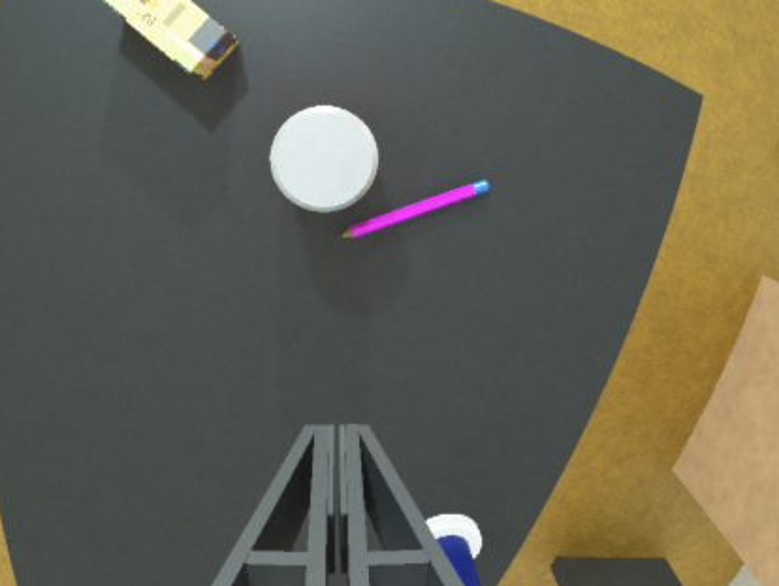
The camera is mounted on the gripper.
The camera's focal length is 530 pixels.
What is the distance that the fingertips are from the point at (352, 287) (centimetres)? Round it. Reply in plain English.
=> The point at (352, 287) lies roughly 42 cm from the fingertips.
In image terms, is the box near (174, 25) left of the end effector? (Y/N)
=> Y
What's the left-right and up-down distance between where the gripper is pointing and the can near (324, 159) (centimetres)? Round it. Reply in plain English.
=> The in-plane displacement between the gripper axis and the can near (324, 159) amounts to 1 cm to the left and 2 cm up.
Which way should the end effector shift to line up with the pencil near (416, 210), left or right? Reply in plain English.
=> Relative to the end effector, the pencil near (416, 210) falls on the right.
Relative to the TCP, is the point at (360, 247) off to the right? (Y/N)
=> Y
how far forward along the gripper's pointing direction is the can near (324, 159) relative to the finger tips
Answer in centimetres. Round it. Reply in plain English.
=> Moving straight along its axis, the tool tip reaches the level of the can near (324, 159) after 29 cm.
